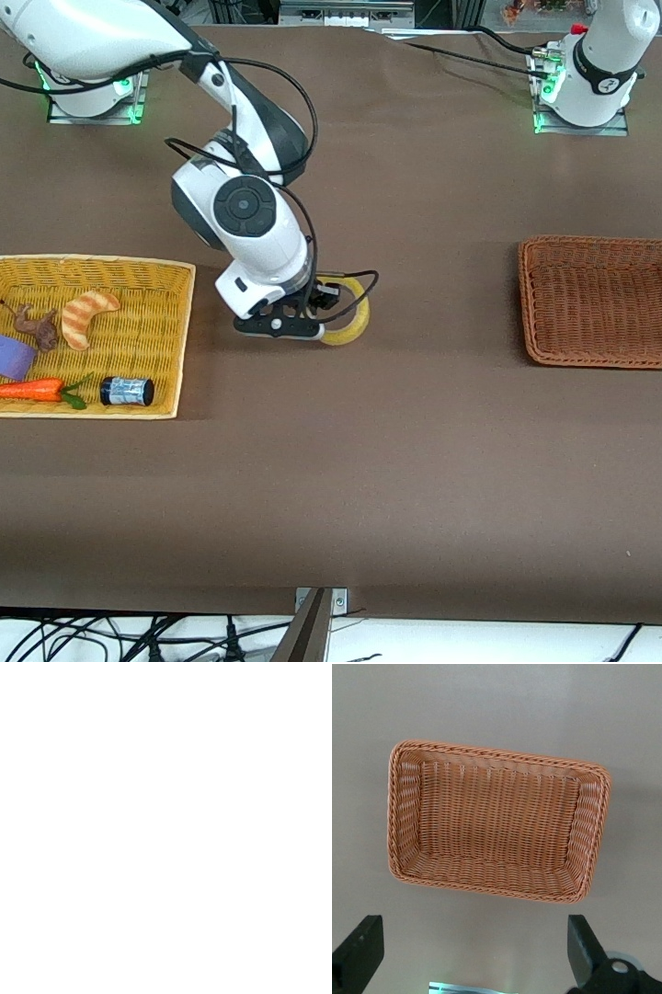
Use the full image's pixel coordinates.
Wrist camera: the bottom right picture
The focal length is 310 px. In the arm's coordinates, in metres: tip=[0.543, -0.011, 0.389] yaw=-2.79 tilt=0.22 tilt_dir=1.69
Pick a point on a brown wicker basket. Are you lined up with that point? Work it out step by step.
Brown wicker basket: at (493, 752)
Spot straight below the gripper: (500, 774)
Offset right in the image ≈ -0.008 m
Offset up in the image ≈ 0.045 m
Image right, in the arm's axes = (cos(yaw), sin(yaw)) = (cos(-2.79), sin(-2.79)) = (-0.939, -0.344)
Image up, in the arm's axes = (-sin(yaw), cos(yaw)) = (0.344, -0.939)
Move = offset right × image right + offset up × image up = -0.008 × (-0.939, -0.344) + 0.045 × (0.344, -0.939) = (0.023, -0.040) m
Goal = tip + move = (0.543, -0.011) + (0.023, -0.040) = (0.566, -0.051) m
Length of the move = √(0.023² + (-0.040)²) = 0.046 m
Lined up (within 0.02 m)? 0.046 ≥ 0.02, so no
